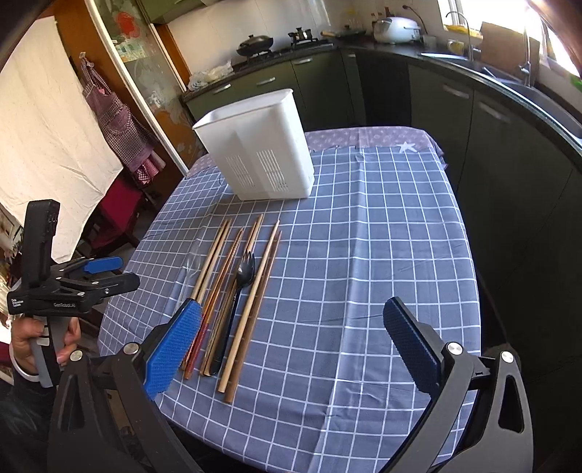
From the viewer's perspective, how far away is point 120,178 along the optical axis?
110.6cm

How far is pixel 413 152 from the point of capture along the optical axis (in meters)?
0.33

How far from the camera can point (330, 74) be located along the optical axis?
1367 mm

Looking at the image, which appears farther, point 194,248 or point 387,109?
point 387,109

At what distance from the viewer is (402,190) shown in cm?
29.2

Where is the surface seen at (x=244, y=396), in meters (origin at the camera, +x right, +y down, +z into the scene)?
(-0.047, 0.164, 0.190)

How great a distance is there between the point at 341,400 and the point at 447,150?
94.8 cm

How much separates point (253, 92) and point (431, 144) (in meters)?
1.54

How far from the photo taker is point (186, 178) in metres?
0.52

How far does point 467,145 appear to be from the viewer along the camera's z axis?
0.55m

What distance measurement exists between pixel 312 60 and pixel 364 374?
6.006 ft

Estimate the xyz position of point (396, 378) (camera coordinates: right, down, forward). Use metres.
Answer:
(0.099, 0.128, 0.162)

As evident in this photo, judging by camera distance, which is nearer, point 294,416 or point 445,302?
point 294,416

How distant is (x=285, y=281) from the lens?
26.3 cm

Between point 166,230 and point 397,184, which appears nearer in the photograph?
point 397,184

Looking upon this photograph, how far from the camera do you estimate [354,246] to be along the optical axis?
26.1 cm

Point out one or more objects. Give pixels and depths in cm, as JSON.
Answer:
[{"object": "black spork", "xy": [233, 306], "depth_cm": 25.8}]

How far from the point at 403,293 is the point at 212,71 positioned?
202.8cm
